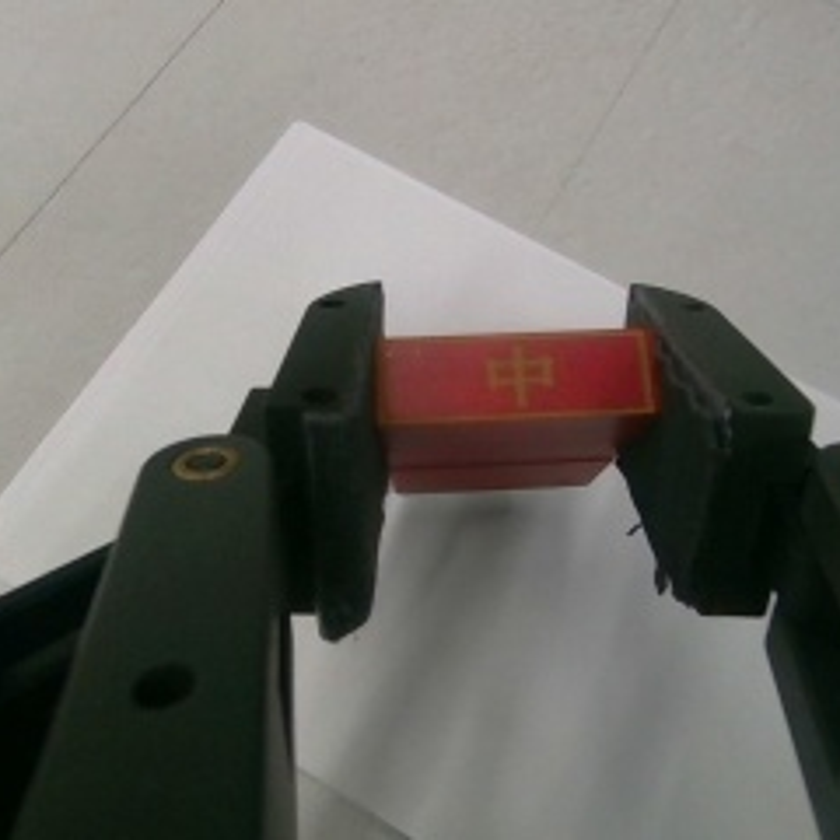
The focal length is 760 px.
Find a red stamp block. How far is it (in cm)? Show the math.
Position in the image: (516, 379)
Endpoints: (379, 416), (659, 404)
Size in pixels = √((659 − 379)² + (416 − 404)²) = 280 px
Actual size ≈ 3.3 cm
Depth = focal length × actual size ÷ size in pixels = 760 × 3.3 ÷ 280 = 9.0 cm
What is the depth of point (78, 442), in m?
0.141
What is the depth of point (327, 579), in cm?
8.2
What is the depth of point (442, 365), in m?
0.087
